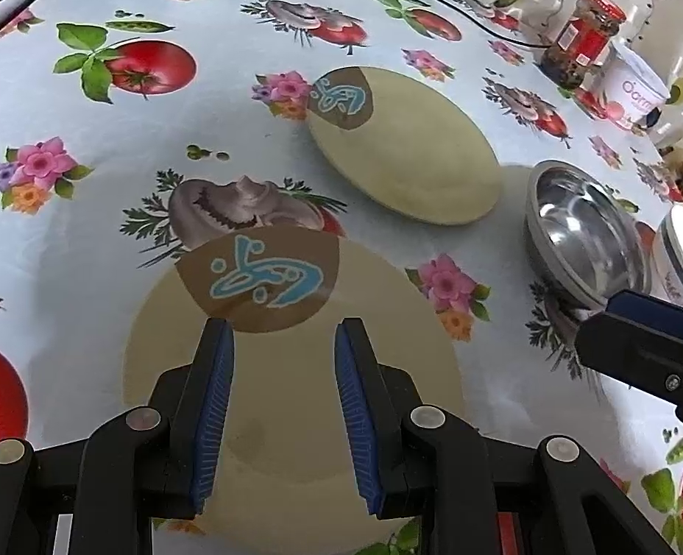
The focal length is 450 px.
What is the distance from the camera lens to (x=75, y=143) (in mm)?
220

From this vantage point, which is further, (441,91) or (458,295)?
(441,91)

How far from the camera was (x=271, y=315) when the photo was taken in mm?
202

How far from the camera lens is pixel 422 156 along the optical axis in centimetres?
30.9

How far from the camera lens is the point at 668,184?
487mm

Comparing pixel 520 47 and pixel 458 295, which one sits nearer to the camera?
pixel 458 295

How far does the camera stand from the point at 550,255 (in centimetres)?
25.9

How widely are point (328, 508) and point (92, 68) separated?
0.302 metres

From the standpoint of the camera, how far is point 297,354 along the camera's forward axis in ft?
0.669

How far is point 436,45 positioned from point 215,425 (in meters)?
0.457

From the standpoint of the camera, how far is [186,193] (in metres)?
0.232

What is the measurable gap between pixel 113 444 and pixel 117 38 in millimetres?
319

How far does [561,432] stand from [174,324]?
224mm

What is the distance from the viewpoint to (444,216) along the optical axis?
0.883ft

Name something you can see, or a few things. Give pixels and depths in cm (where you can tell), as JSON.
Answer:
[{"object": "blue band", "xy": [678, 264]}, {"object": "steel bowl", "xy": [581, 242], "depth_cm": 32.4}]

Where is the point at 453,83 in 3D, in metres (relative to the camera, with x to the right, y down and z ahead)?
(0.111, -0.178, 0.391)

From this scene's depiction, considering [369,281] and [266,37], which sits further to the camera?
[266,37]

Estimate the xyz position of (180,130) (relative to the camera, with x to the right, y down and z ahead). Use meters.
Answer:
(-0.097, -0.088, 0.252)
